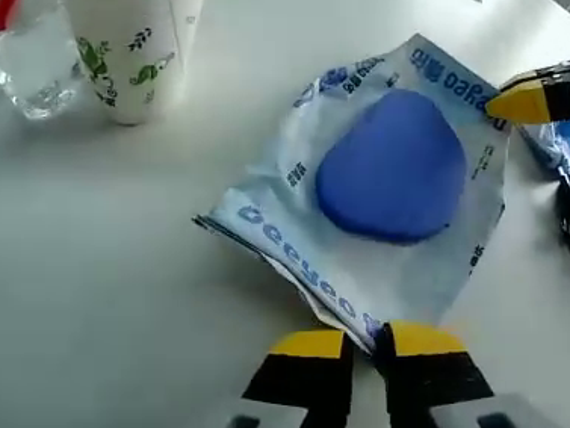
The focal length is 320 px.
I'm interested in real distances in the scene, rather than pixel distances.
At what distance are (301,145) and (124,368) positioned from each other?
0.411 ft

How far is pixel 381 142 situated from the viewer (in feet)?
0.508

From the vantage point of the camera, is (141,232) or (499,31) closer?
(141,232)

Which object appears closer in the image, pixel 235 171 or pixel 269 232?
pixel 269 232

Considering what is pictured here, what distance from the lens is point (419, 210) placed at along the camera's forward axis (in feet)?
0.467

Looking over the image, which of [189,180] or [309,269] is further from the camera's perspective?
[189,180]

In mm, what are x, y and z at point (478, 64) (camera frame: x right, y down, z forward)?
(180, -145, 240)

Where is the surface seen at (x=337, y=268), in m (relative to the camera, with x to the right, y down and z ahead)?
(0.021, 0.022, 0.128)

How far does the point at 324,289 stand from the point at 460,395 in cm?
6.3

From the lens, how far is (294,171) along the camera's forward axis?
0.454ft

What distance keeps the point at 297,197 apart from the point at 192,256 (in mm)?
51

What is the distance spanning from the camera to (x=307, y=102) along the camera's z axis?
15.5 cm

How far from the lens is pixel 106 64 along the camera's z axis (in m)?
0.107

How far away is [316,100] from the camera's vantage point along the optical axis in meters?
0.160

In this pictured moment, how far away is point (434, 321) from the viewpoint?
128 mm

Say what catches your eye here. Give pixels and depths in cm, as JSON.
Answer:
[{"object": "wipes pack", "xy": [383, 179], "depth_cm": 14.5}]

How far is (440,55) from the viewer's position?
183 millimetres

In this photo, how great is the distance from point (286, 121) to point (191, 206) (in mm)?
59
